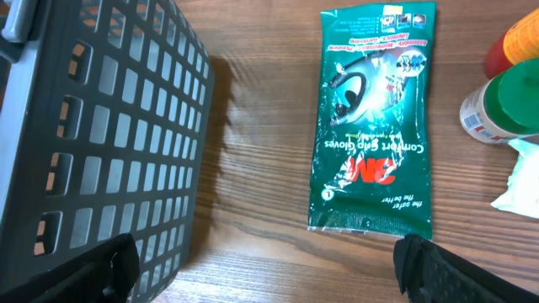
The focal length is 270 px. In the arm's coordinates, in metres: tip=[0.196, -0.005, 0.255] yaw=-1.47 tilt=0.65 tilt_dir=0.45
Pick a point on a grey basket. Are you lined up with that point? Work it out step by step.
Grey basket: at (109, 87)
Spot straight below the gripper: (320, 208)
Error right in the image ≈ -0.135 m
Error up in the image ≈ 0.093 m
Image right, in the arm's axes = (cos(yaw), sin(yaw)) = (cos(-1.47), sin(-1.47)) = (0.101, -0.995)
Image up, in the arm's axes = (-sin(yaw), cos(yaw)) = (0.995, 0.101)
Move = error right * image right + error up * image up = -0.135 * (0.101, -0.995) + 0.093 * (0.995, 0.101) = (0.079, 0.144) m
Target = tip + move = (0.196, -0.005) + (0.079, 0.144) = (0.275, 0.139) m
Length of the move = sqrt(0.079^2 + 0.144^2) = 0.164 m
Lined up (within 0.02 m)? 0.164 >= 0.02, so no
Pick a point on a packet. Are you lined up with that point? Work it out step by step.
Packet: at (371, 167)
Spot straight below the gripper: (320, 208)
Error right in the image ≈ 0.062 m
Error up in the image ≈ 0.051 m
Image right, in the arm's axes = (cos(yaw), sin(yaw)) = (cos(-1.47), sin(-1.47)) = (0.101, -0.995)
Image up, in the arm's axes = (-sin(yaw), cos(yaw)) = (0.995, 0.101)
Move = error right * image right + error up * image up = 0.062 * (0.101, -0.995) + 0.051 * (0.995, 0.101) = (0.057, -0.057) m
Target = tip + move = (0.196, -0.005) + (0.057, -0.057) = (0.253, -0.062) m
Length of the move = sqrt(0.057^2 + (-0.057)^2) = 0.081 m
Lined up (within 0.02 m)? 0.081 >= 0.02, so no
